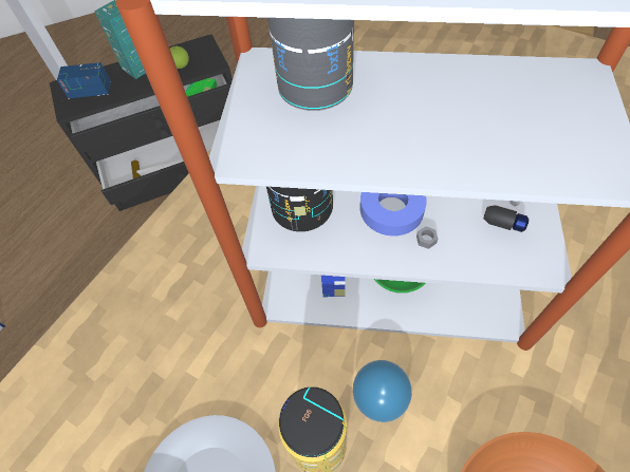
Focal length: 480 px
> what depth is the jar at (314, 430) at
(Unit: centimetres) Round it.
42
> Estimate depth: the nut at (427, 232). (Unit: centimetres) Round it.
50
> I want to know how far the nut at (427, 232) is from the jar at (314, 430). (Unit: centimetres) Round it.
23
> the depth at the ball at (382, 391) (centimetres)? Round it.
51
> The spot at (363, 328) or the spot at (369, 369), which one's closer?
spot at (369, 369)
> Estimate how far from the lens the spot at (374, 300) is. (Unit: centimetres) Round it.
63
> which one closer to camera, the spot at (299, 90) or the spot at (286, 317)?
spot at (299, 90)
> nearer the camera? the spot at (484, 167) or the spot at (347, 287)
spot at (484, 167)
